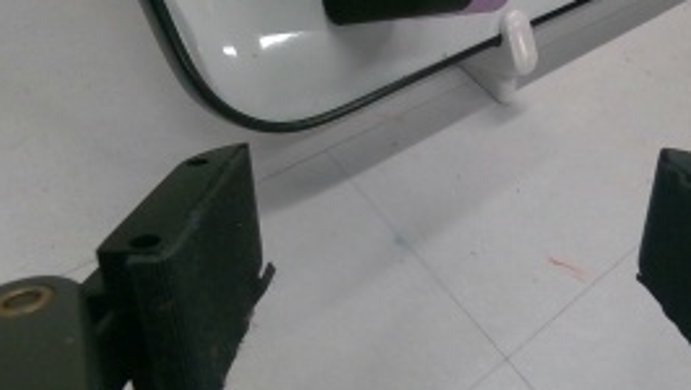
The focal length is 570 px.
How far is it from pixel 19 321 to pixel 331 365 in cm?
9.5

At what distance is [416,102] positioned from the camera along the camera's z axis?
218 millimetres

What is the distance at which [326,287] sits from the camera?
0.168 m

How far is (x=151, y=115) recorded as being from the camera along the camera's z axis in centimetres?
20.1

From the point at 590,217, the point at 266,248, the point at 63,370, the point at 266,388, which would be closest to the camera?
the point at 63,370

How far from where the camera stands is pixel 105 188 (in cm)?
18.2

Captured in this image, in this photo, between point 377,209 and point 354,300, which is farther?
point 377,209

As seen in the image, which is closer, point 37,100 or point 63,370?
point 63,370

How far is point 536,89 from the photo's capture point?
9.07 inches

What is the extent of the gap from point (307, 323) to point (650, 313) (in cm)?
11.2

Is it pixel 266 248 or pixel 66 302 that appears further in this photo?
pixel 266 248

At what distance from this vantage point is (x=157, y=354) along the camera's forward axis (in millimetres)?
79

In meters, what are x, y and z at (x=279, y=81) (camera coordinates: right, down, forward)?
(-0.018, -0.031, 0.163)

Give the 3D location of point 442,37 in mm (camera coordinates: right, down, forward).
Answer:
(33, -52, 190)

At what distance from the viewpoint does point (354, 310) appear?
16.5 centimetres

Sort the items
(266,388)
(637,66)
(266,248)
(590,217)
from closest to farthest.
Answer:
(266,388), (266,248), (590,217), (637,66)

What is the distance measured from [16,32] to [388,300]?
162 mm

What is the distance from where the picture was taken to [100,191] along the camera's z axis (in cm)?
18.1

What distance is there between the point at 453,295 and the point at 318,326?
43 mm

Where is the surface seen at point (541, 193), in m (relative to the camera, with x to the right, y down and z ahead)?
(0.071, -0.001, 0.198)

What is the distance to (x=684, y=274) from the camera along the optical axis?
3.51 inches

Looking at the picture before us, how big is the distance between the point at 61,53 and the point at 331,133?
9.7cm

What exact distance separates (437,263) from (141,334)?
113mm
